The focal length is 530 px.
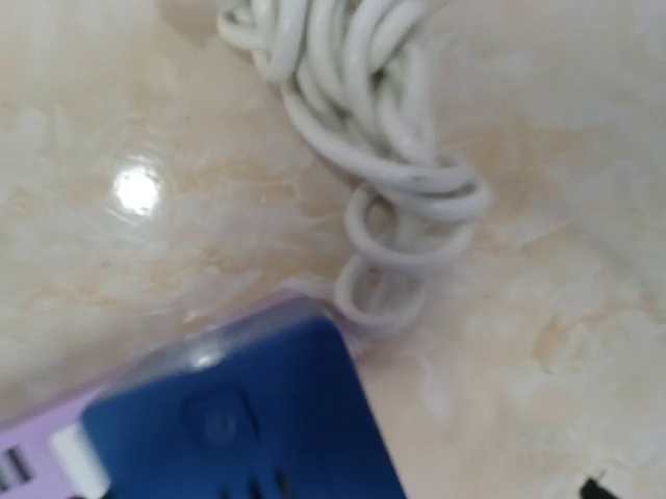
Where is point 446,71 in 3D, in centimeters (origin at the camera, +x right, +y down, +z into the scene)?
(4.7, -7.0, 20.0)

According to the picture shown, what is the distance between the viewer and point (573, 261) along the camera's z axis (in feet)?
0.69

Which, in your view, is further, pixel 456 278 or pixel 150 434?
pixel 456 278

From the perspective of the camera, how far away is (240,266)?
0.19 meters

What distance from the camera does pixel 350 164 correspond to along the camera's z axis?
0.16 m

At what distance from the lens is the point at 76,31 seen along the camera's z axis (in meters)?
0.18

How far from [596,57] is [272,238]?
0.16m

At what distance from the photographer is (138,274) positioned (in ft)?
0.61

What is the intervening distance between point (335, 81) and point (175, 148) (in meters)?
0.07

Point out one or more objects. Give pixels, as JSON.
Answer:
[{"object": "white coiled cable", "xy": [354, 104]}]

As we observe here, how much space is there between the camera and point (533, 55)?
20.5 centimetres

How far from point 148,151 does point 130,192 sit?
1.6 cm

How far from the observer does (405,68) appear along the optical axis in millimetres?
161

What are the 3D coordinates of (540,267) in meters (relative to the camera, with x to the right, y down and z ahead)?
(0.087, 0.007, 0.208)

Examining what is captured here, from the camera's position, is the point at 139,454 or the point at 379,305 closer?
the point at 139,454

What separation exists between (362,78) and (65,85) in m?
0.11

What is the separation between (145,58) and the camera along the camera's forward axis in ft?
0.60

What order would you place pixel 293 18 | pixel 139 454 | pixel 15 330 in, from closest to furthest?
1. pixel 139 454
2. pixel 293 18
3. pixel 15 330
